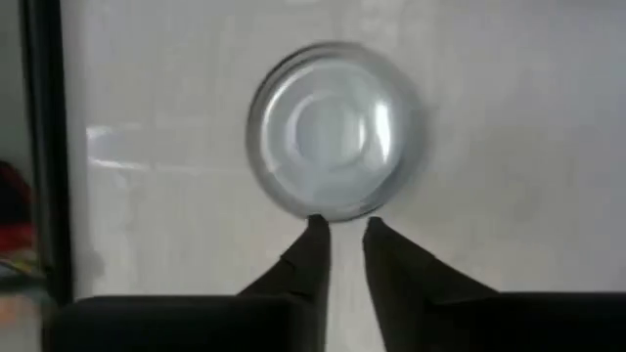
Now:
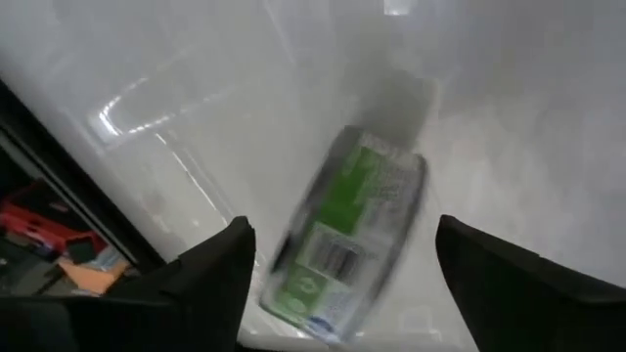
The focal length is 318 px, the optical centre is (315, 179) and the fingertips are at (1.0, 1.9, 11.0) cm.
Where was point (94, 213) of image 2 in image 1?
[49, 206]
